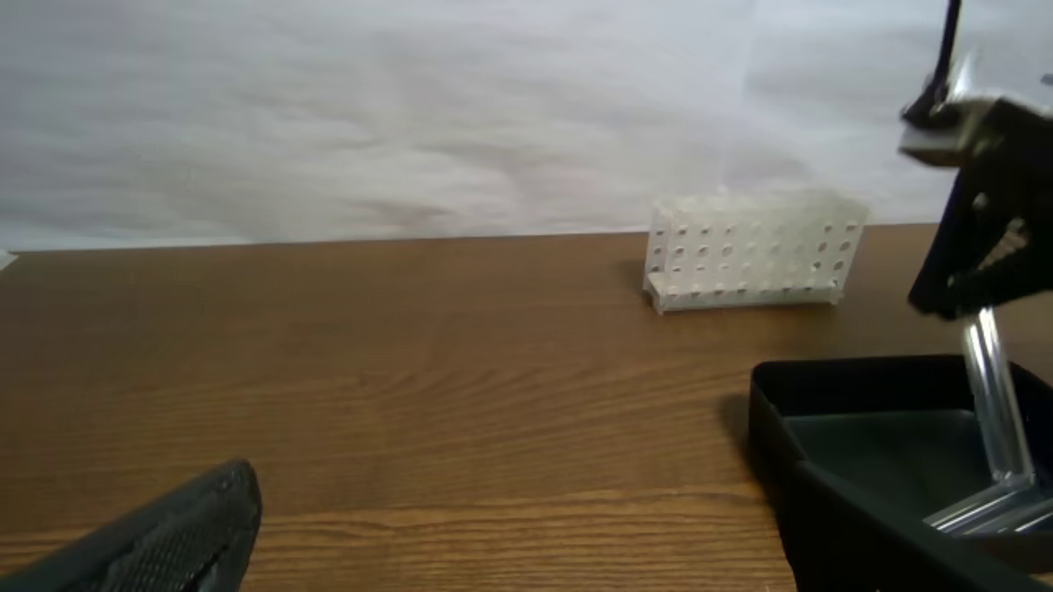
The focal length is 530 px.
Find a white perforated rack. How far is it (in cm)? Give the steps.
Location: (756, 252)
Edges: (647, 255), (857, 243)
Size in pixels = √((857 - 647)² + (255 - 243)²) = 210 px
Real size ≈ 18.3 cm
Distance = focal length · real size / size in pixels = 530 · 18.3 / 210 = 46.2 cm
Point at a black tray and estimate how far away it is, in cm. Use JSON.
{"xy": [856, 453], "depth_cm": 33.3}
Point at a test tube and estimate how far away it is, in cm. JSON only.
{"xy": [992, 395], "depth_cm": 26.9}
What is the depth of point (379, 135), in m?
0.575
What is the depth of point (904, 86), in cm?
58.5
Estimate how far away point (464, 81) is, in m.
0.553
